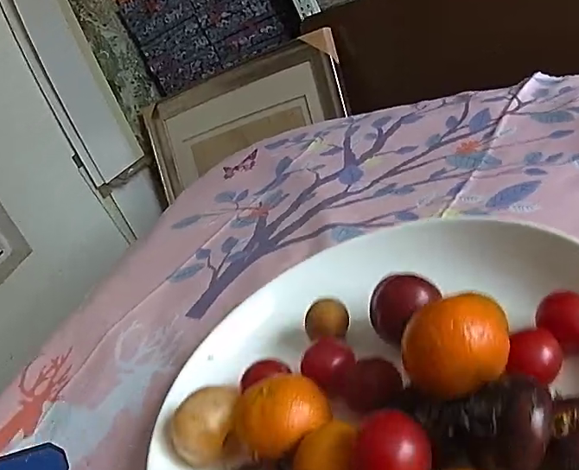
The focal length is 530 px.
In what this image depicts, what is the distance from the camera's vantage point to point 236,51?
1546 mm

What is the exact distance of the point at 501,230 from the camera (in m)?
0.298

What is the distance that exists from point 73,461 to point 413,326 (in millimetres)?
279

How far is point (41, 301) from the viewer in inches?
53.44

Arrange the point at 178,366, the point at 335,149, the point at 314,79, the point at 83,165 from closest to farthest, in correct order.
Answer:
the point at 178,366 < the point at 335,149 < the point at 314,79 < the point at 83,165

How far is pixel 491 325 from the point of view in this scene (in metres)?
0.198

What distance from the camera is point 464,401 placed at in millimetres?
187

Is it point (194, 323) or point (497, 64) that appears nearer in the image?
point (194, 323)

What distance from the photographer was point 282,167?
681 millimetres

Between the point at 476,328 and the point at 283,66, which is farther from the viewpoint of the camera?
the point at 283,66

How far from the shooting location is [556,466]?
16.2 cm

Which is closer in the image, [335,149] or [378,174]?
[378,174]

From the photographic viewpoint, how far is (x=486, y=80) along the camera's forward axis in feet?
3.804

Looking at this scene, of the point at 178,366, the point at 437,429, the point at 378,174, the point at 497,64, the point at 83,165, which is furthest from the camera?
the point at 83,165

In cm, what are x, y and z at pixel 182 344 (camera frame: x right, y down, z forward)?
(-8.5, 8.4, 41.0)

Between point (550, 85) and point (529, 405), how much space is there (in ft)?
1.774

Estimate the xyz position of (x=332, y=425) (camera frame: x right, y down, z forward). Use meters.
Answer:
(0.018, 0.079, 0.212)

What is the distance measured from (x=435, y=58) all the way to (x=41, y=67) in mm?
1082

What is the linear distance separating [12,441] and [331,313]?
316mm

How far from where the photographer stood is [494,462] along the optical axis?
16.5 cm

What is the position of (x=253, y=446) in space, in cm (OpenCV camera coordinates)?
(-1.7, 9.5, 22.8)

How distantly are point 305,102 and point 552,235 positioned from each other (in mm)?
1143
